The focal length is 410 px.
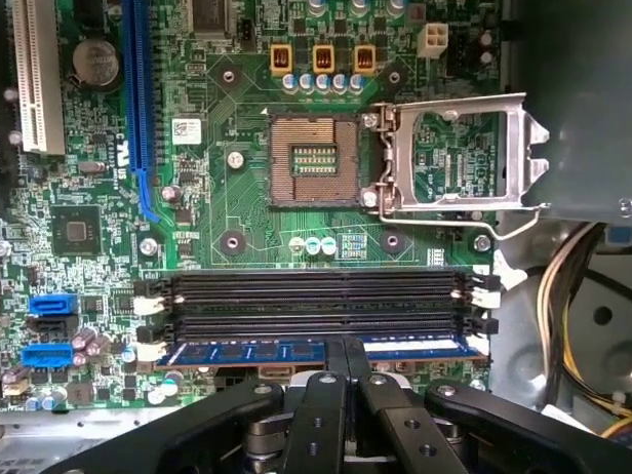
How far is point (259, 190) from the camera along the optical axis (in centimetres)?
18.7

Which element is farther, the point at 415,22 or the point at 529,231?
the point at 529,231

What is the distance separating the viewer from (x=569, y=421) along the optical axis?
7.00 inches

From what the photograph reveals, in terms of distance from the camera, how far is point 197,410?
3.93 inches

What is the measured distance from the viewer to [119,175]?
184 mm

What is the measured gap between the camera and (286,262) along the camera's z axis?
0.19 m

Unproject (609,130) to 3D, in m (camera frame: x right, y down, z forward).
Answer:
(0.097, -0.035, 0.133)

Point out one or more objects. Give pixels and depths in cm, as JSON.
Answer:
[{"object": "ram", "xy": [243, 351], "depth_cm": 17.8}, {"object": "open processor socket", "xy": [316, 159], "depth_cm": 18.6}]

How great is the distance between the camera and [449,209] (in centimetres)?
17.3

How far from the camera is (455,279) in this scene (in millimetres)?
189

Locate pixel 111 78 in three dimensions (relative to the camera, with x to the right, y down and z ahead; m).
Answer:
(-0.088, -0.069, 0.174)

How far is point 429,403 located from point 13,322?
0.19m

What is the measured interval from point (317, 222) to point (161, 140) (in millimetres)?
80

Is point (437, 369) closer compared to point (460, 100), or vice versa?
point (460, 100)

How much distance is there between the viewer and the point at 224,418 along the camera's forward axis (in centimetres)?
9.8

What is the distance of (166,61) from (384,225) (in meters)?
0.12

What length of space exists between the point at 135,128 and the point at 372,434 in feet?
0.50
